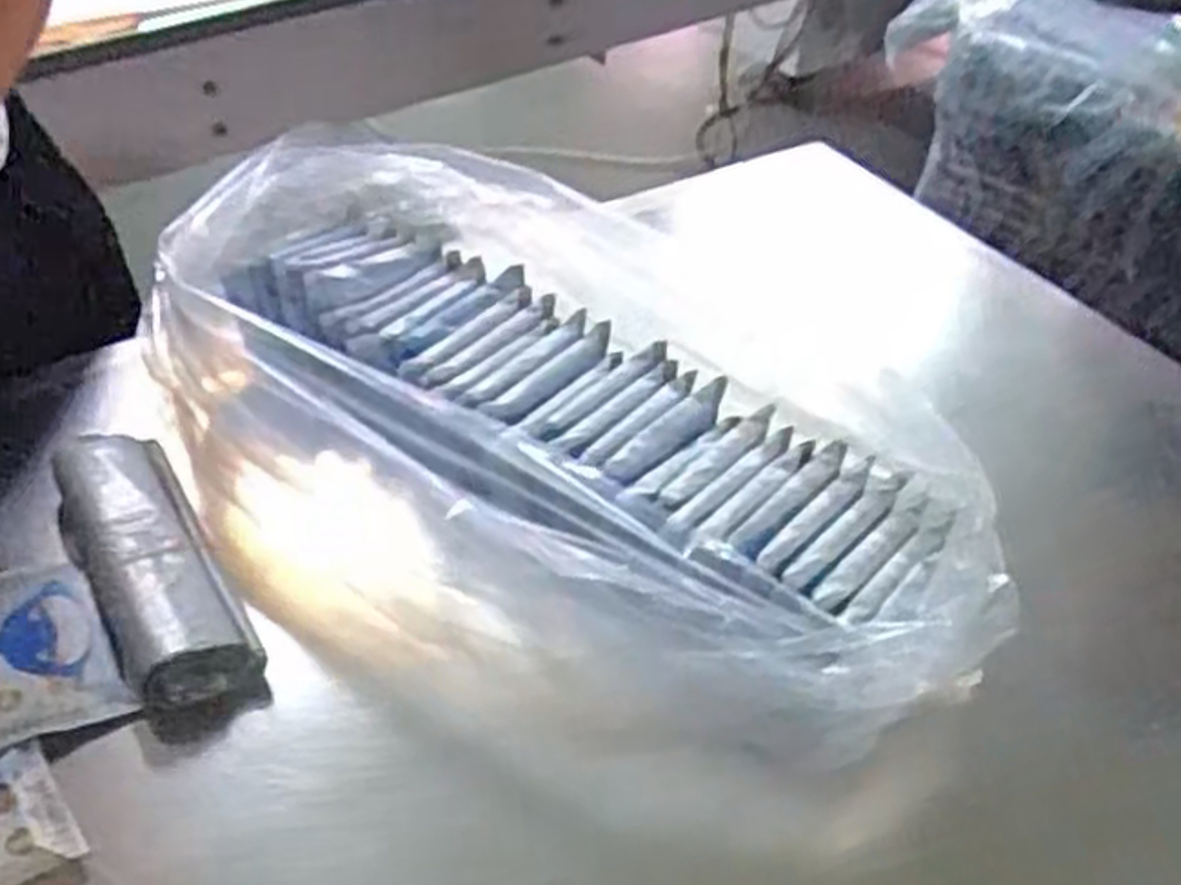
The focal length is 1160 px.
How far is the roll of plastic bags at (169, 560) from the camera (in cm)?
75.4
